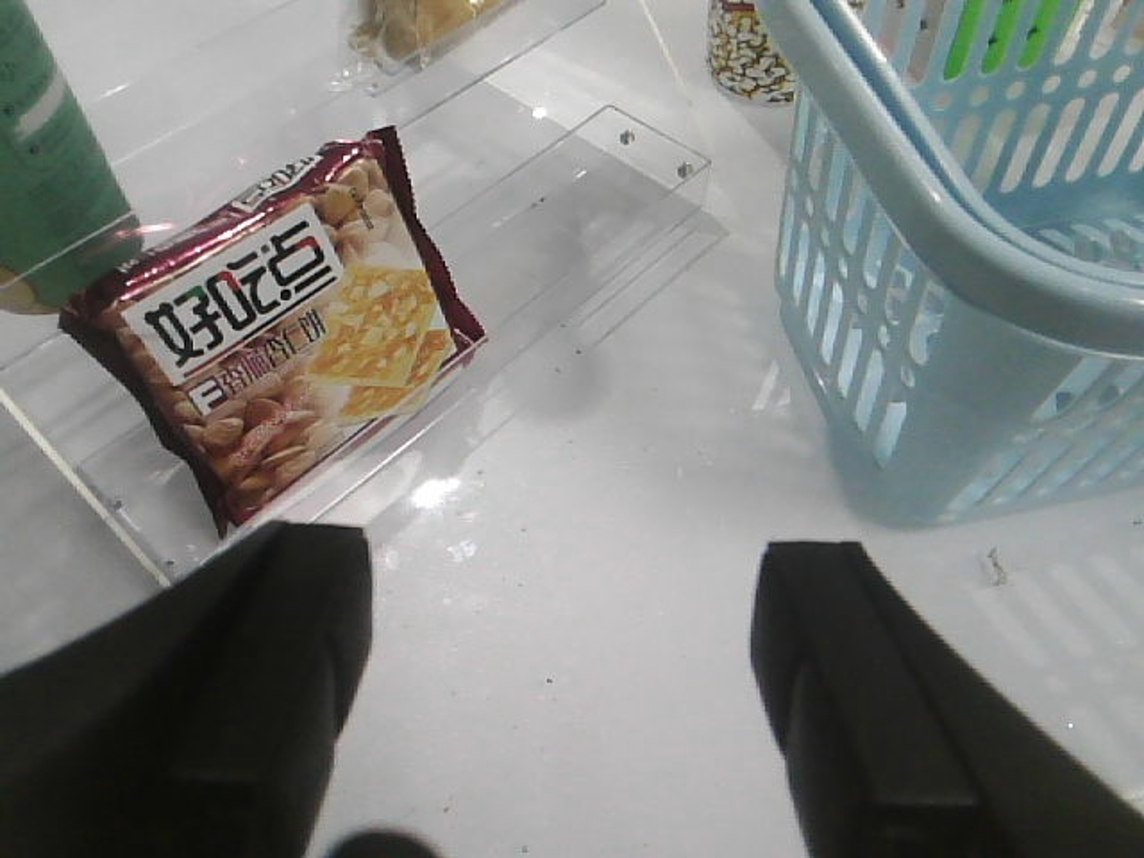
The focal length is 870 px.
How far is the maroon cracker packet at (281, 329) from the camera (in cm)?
35.9
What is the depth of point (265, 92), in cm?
58.6
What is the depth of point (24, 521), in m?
0.40
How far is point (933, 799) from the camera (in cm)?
7.0
